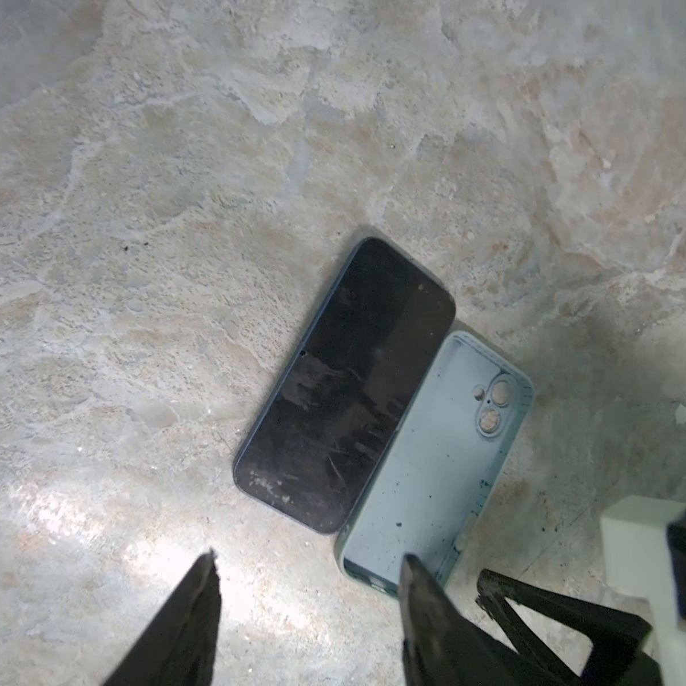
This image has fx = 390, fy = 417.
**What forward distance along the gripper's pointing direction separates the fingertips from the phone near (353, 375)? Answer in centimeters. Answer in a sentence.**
Projected onto the approach axis, the distance from the fingertips to the phone near (353, 375) comes to 12cm.

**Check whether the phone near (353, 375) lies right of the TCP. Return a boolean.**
True

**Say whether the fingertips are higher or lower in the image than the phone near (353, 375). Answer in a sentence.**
In the image, the fingertips appear lower than the phone near (353, 375).

